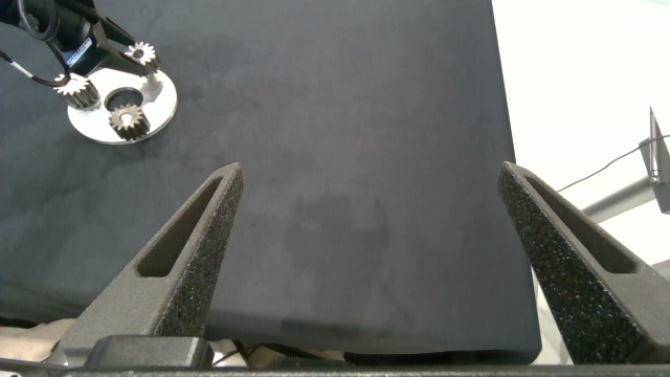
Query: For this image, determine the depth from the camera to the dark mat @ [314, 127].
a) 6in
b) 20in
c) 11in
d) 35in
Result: b) 20in
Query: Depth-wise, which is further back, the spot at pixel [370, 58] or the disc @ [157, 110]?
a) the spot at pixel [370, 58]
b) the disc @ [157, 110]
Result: a) the spot at pixel [370, 58]
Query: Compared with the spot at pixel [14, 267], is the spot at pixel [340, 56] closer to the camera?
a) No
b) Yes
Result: a) No
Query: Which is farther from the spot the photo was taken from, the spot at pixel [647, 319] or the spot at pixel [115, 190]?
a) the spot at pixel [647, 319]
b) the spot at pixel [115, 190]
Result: b) the spot at pixel [115, 190]
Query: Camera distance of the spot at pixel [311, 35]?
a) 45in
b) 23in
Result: b) 23in
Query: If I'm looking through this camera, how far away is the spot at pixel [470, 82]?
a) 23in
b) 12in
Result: a) 23in
